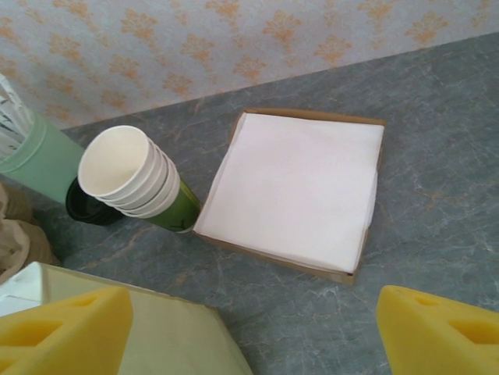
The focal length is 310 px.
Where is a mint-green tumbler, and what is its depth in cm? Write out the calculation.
Location: (44, 163)
Opposite edges: (29, 187), (59, 129)
Size in the image = √((59 − 29)² + (187 − 129)²) = 65 px
Real size ≈ 10.1 cm
Distance = focal length × real size / size in the image = 310 × 10.1 / 65 = 48.2 cm
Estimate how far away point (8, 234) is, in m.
0.469
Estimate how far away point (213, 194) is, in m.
0.424
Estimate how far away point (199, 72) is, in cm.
54.9
